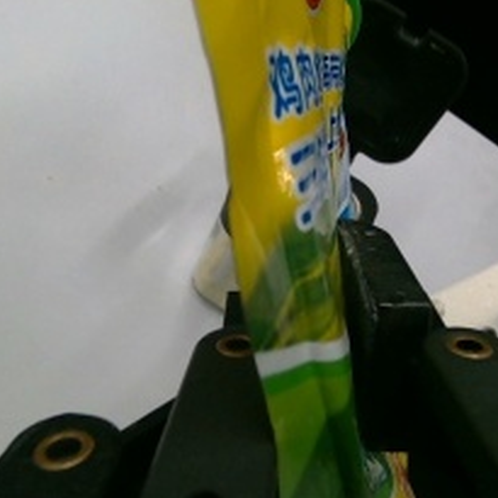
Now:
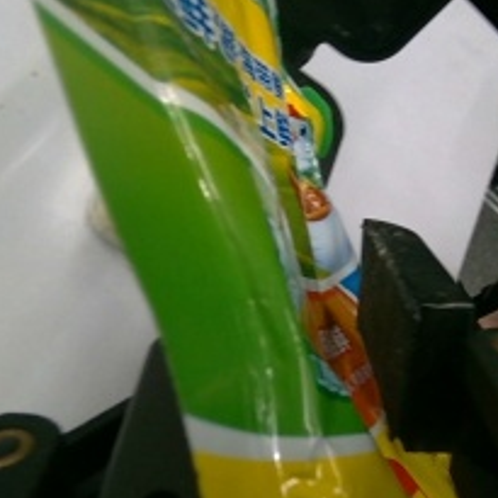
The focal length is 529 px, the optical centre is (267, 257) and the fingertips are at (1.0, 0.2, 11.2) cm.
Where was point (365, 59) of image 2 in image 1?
[389, 160]
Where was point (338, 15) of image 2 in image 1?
[365, 133]
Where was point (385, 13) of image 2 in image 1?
[397, 126]
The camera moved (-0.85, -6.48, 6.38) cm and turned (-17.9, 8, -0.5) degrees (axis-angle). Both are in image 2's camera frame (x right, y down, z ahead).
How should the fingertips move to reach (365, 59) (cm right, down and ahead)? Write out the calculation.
In image 1: (389, 160)
Lens distortion: small
Corrected for the turn = (389, 160) rotated by (17.9, -8, 0.5) degrees = (324, -22)
Disparity in y = -22 - 59 = -81 px
Pixels from centre = -22 - 257 = -279 px
Depth = (focal length · move down - pixels from centre · move ahead) / disparity = (529 · (-6.48) - (-279) · 6.38) / (-81) = (-3427.92 - (-1780.02)) / (-81) = -1647.9 / (-81) = 20.3 cm
Right of the camera = (x - centre x) · depth / focal length = (365 - 267) · 20.3 / 529 = 3.8 cm
Down from the camera = (y - centre y) · depth / focal length = (59 - 257) · 20.3 / 529 = -7.6 cm
Offset = (right, down, depth) - fingertips = (3.8, -7.6, 20.3) - (1.0, 0.2, 11.2) = (2.8, -7.8, 9.1) cm
If I closed now, would that point be between the fingertips? no
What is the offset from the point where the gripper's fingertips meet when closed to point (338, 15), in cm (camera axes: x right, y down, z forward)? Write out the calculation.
In image 1: (365, 133)
Lens distortion: small
Corrected for the turn = (365, 133) rotated by (17.9, -8, 0.5) degrees = (299, -57)
Disparity in y = -57 - 15 = -72 px
Pixels from centre = -57 - 257 = -314 px
Depth = (focal length · move down - pixels from centre · move ahead) / disparity = (529 · (-6.48) - (-314) · 6.38) / (-72) = (-3427.92 - (-2003.32)) / (-72) = -1424.6 / (-72) = 19.8 cm
Right of the camera = (x - centre x) · depth / focal length = (338 - 267) · 19.8 / 529 = 2.7 cm
Down from the camera = (y - centre y) · depth / focal length = (15 - 257) · 19.8 / 529 = -9.1 cm
Offset = (right, down, depth) - fingertips = (2.7, -9.1, 19.8) - (1.0, 0.2, 11.2) = (1.7, -9.3, 8.6) cm
If I closed now, would that point be between the fingertips? no
